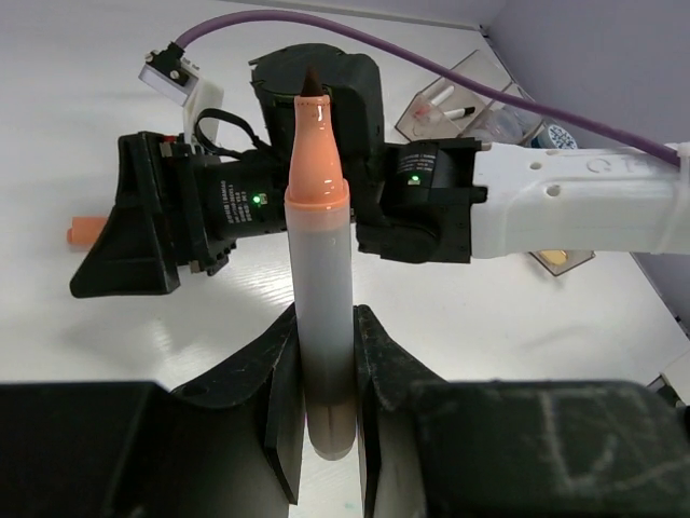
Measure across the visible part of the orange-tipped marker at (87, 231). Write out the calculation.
True size ~ 2.3 cm
Endpoints: (87, 217), (87, 245)
Size in pixels = 245 - 217 = 28 px
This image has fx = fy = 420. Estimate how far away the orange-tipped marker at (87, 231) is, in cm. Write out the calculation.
Depth = focal length * true size / size in pixels = 420 * 2.3 / 28 = 34.5 cm
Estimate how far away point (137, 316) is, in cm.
34.5
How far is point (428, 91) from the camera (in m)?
0.61
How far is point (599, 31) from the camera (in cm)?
73.1
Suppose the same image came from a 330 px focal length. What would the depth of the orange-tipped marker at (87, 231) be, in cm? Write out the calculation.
Depth = focal length * true size / size in pixels = 330 * 2.3 / 28 = 27.1 cm
